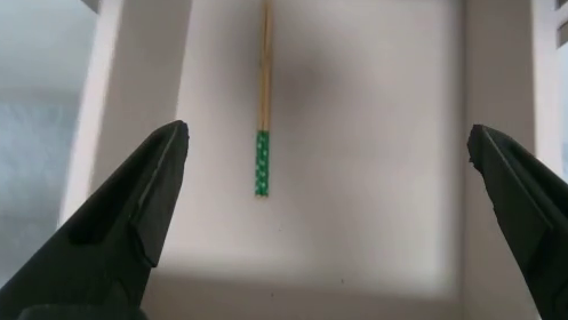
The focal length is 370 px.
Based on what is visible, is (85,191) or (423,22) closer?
(85,191)

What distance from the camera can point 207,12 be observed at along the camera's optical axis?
39.6 cm

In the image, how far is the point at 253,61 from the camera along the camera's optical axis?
1.307 feet

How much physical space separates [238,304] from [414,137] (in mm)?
246

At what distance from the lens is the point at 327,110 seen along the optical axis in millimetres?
386

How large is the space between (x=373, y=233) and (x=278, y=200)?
101 mm

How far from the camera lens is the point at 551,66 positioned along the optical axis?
24.7cm

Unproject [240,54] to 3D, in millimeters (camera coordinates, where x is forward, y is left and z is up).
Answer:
(398, 46, 114)

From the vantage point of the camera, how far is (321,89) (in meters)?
0.388

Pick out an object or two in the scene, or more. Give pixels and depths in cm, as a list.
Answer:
- chopsticks [263, 98]: 39.1 cm

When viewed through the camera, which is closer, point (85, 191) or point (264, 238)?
point (85, 191)

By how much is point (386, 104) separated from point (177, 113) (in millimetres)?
218

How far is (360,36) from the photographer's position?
1.274ft

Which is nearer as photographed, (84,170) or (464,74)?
(84,170)

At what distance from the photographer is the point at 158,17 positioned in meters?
0.323

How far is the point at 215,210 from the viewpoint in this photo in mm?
392

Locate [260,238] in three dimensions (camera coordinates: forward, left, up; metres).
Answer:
(0.386, 0.024, -0.079)

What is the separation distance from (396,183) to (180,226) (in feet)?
0.741
